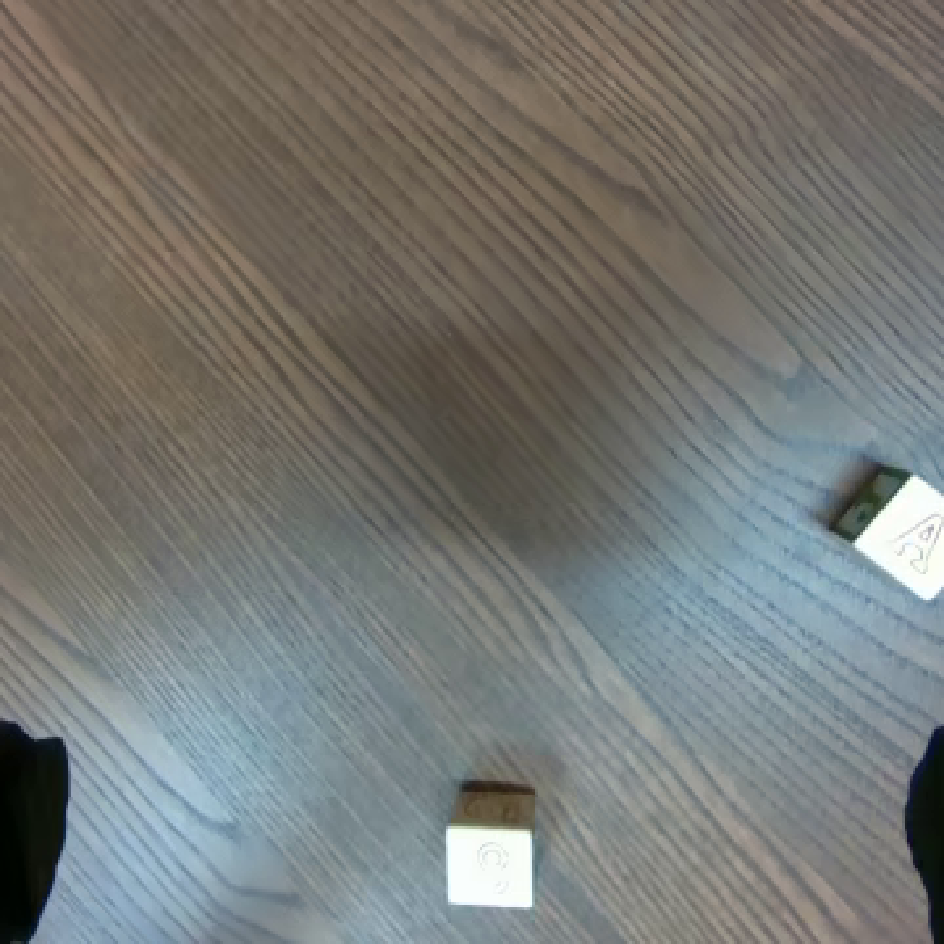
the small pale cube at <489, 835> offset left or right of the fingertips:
Right: 13 millimetres.
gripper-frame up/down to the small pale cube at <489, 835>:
Down: 176 millimetres.
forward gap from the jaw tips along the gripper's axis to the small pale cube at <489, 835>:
145 millimetres.
